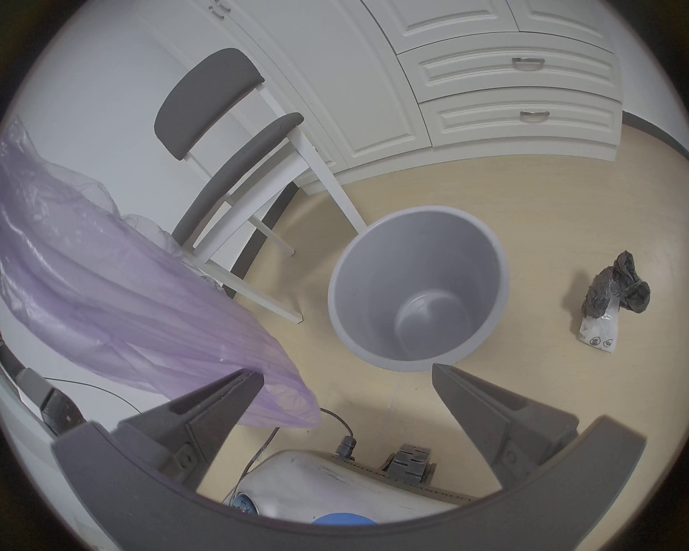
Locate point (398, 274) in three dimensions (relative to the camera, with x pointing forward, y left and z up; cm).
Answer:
(36.9, -10.9, 0.3)

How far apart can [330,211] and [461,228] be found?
2.407ft

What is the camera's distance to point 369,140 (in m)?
0.674

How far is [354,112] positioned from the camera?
0.578 metres

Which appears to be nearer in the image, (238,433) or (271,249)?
(238,433)

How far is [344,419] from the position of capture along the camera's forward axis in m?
0.373

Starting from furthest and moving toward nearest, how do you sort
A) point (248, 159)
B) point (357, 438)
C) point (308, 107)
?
point (308, 107) → point (357, 438) → point (248, 159)

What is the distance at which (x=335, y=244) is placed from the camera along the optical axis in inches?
28.38

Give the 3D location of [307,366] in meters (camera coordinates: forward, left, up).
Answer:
(0.503, 0.108, -0.261)

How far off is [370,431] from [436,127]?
3.085ft

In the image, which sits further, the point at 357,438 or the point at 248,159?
the point at 357,438

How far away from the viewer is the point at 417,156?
0.674m

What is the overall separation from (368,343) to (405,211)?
0.664 feet

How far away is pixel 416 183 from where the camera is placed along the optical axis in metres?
0.667

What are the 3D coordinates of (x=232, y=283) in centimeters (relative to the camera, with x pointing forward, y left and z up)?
(41.8, 27.8, -1.8)

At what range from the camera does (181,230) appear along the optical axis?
27.4 cm

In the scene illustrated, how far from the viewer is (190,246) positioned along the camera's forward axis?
32.6 cm

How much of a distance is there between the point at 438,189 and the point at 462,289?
437mm

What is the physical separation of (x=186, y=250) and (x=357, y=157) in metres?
0.776

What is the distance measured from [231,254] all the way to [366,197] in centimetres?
82.1

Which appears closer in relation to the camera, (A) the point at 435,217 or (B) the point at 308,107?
(A) the point at 435,217

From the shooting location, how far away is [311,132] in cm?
70.8

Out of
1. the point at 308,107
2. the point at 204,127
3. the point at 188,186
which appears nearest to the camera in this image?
the point at 204,127
